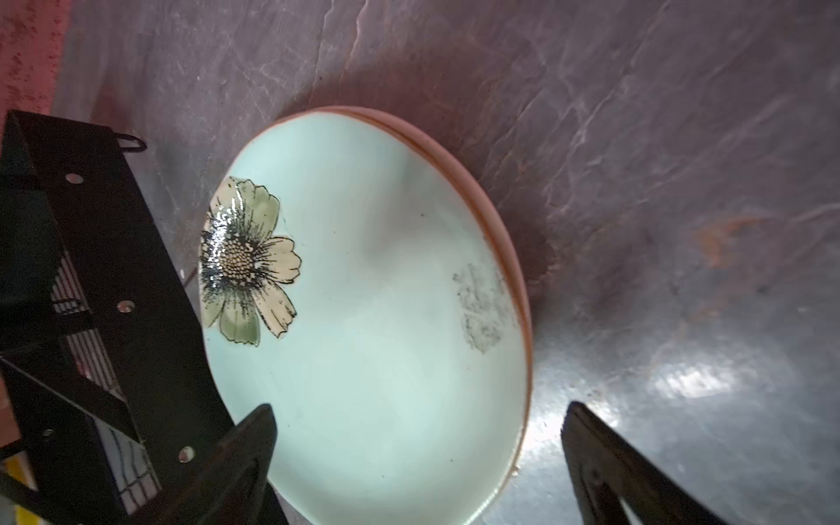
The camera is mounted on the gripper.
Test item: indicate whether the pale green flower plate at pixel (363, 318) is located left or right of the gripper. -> Left
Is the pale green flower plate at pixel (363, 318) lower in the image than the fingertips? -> No
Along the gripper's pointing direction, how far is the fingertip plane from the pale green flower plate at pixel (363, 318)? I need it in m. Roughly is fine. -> 0.06 metres
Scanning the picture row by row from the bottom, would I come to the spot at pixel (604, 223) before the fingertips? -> No
